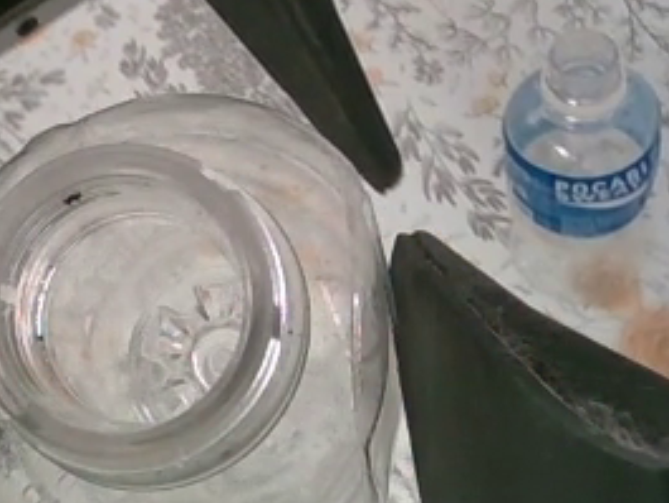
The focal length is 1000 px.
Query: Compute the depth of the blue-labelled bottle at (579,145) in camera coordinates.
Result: about 15.8 inches
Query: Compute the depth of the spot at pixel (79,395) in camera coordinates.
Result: about 5.1 inches
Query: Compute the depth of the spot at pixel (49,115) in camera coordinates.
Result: about 23.9 inches
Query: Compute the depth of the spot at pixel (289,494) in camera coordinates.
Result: about 5.5 inches
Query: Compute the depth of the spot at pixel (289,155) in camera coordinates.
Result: about 5.7 inches
